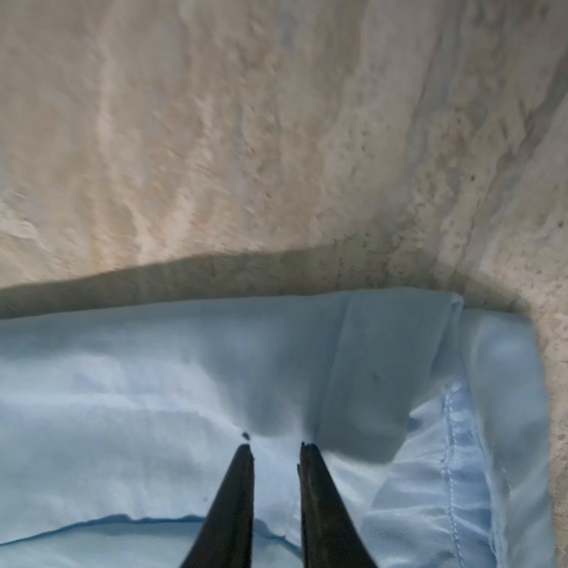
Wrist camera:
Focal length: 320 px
Looking down the gripper's axis, the fingertips are behind the blue cloth at pixel x=39, y=440 by 0.027 metres.
The lateral correction needed for the blue cloth at pixel x=39, y=440 is to the left.
